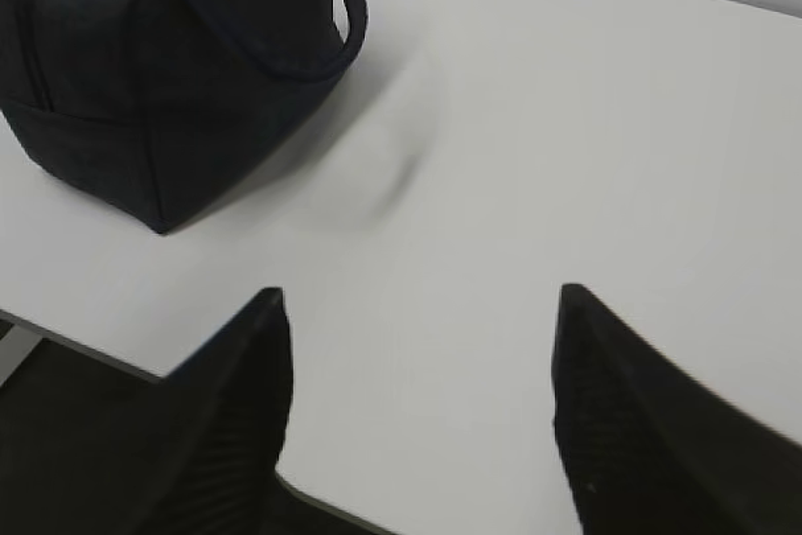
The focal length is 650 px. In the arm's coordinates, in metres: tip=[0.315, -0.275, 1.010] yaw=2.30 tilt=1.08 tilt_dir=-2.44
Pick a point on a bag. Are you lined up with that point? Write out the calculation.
Bag: pixel (172, 42)
Going straight down, the gripper lands: below the picture
Error right in the picture: about -0.123 m
Error up in the picture: about 0.229 m
Picture right, in the arm's axes = (cos(yaw), sin(yaw)) = (cos(2.30), sin(2.30)) = (-0.666, 0.746)
Picture up, in the arm's axes = (-sin(yaw), cos(yaw)) = (-0.746, -0.666)
Move = error right * picture right + error up * picture up = -0.123 * (-0.666, 0.746) + 0.229 * (-0.746, -0.666) = (-0.089, -0.244) m
Target = tip + move = (0.315, -0.275) + (-0.089, -0.244) = (0.226, -0.519) m
Distance to move = sqrt((-0.089)^2 + (-0.244)^2) = 0.260 m
Lined up (within 0.02 m)? 0.260 >= 0.02, so no
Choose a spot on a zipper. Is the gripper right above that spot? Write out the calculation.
Zipper: pixel (24, 0)
Going straight down, the gripper lands: below the picture
Error right in the picture: about -0.191 m
Error up in the picture: about 0.229 m
Picture right, in the arm's axes = (cos(yaw), sin(yaw)) = (cos(2.30), sin(2.30)) = (-0.666, 0.746)
Picture up, in the arm's axes = (-sin(yaw), cos(yaw)) = (-0.746, -0.666)
Move = error right * picture right + error up * picture up = -0.191 * (-0.666, 0.746) + 0.229 * (-0.746, -0.666) = (-0.044, -0.295) m
Target = tip + move = (0.315, -0.275) + (-0.044, -0.295) = (0.271, -0.570) m
Distance to move = sqrt((-0.044)^2 + (-0.295)^2) = 0.298 m
Lined up (within 0.02 m)? 0.298 >= 0.02, so no
